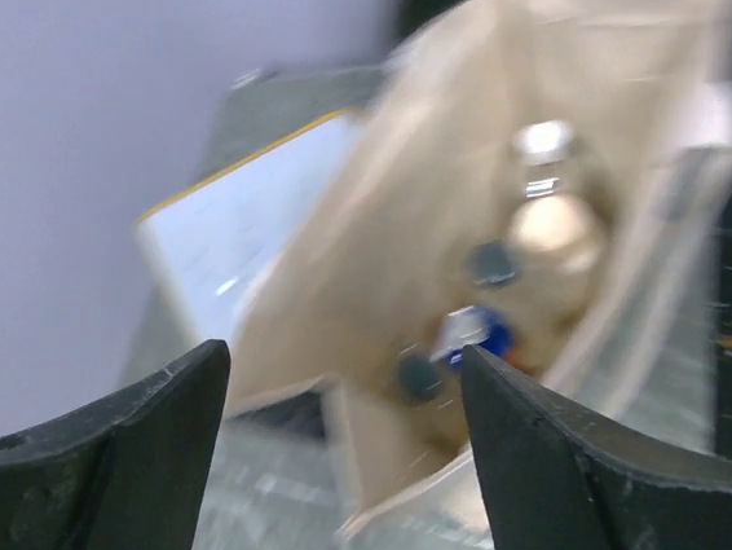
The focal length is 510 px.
Q1. From the viewpoint of this shot, is pixel (x=290, y=214) under 0.3m away?
A1. nope

Q2. Work out how far pixel (x=1, y=262) is from the camera's viewpoint. Reply in plain English.
A2. 0.555m.

Q3. Determine the distance from pixel (x=216, y=291) to pixel (x=603, y=471). Reply in plain English.
A3. My estimate is 0.586m.

Q4. In this photo, does pixel (x=603, y=471) lie less than 0.03m from the point the shot was taken from?
A4. nope

Q5. Is pixel (x=323, y=473) nearer to the point the photo was taken from than pixel (x=69, y=441)?
A5. nope

